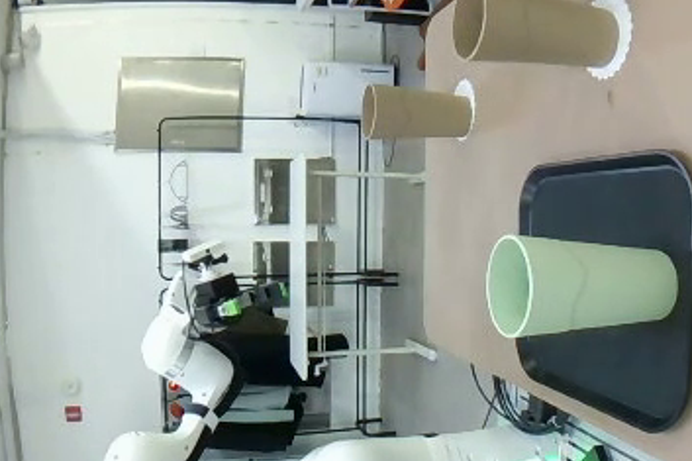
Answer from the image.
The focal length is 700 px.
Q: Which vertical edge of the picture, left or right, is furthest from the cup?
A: Left.
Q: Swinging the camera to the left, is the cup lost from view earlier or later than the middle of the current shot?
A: Earlier.
